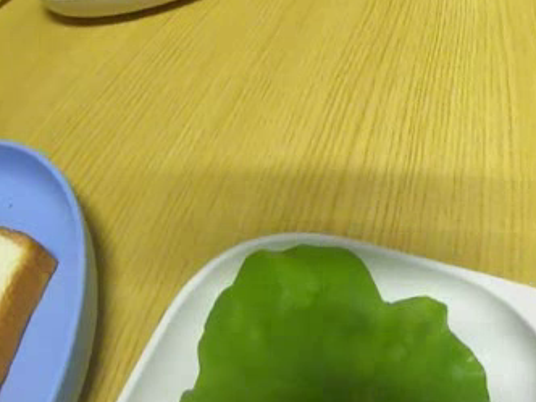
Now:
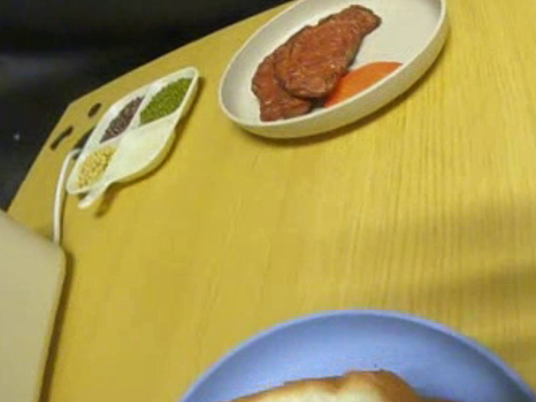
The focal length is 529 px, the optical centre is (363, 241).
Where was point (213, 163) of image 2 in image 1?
[8, 29]
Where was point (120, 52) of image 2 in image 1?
out of view
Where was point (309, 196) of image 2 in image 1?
[51, 67]
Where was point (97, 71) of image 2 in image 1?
out of view
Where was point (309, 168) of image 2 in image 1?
[69, 44]
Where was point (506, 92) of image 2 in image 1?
[262, 18]
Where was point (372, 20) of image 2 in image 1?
out of view
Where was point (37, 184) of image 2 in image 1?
out of view
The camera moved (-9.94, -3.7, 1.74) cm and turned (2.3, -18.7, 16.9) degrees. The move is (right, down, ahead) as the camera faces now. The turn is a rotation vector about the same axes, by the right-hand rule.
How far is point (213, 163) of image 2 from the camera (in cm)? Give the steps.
Same point in image 1: (8, 29)
Lens distortion: too large to triangulate
Estimated depth ≈ 41.3 cm
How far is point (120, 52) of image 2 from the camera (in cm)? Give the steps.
Same point in image 1: out of view, so can't triangulate
Estimated depth ≈ 66.5 cm
